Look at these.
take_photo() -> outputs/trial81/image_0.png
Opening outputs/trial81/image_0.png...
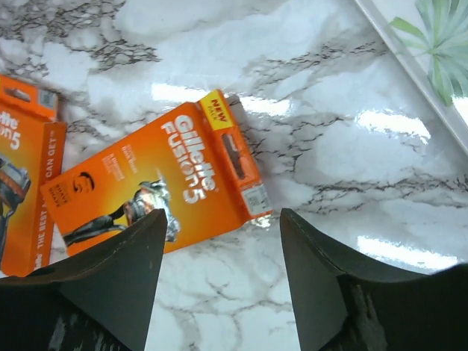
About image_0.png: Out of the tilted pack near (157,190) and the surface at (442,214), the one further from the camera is the tilted pack near (157,190).
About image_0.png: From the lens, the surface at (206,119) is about 0.217 m away.
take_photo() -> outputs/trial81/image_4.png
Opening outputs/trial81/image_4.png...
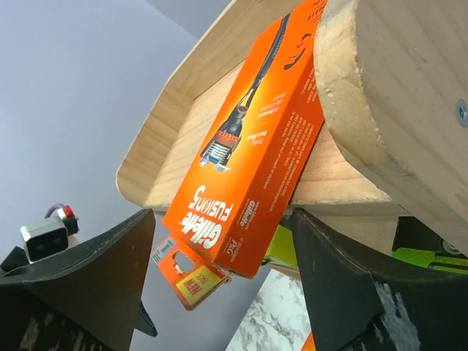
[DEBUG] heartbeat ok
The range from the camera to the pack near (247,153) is 0.156 m.
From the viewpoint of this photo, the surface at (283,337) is 0.648 m away.
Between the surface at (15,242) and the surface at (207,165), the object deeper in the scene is the surface at (15,242).
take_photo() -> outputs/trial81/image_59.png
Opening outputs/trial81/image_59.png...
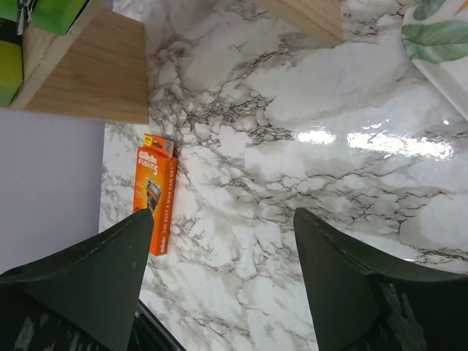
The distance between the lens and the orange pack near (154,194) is 0.509 m.
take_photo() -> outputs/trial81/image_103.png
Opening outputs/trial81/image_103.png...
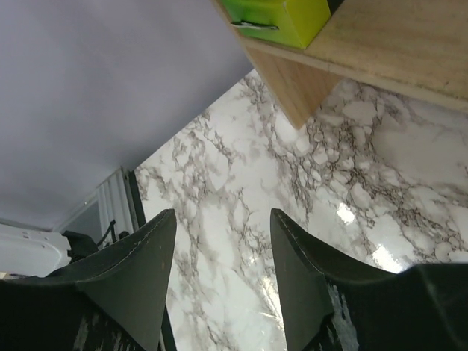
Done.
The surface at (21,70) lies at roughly 0.518 m from the camera.
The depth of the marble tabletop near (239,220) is 0.503 m.
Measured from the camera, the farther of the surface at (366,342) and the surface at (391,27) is the surface at (391,27).
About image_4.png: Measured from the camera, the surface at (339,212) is 0.128 m away.
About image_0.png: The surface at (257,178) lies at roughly 0.209 m from the camera.
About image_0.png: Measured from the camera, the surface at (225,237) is 0.246 m away.
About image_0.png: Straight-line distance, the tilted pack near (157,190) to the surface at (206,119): 0.069 m.
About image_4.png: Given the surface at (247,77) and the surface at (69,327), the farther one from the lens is the surface at (247,77).
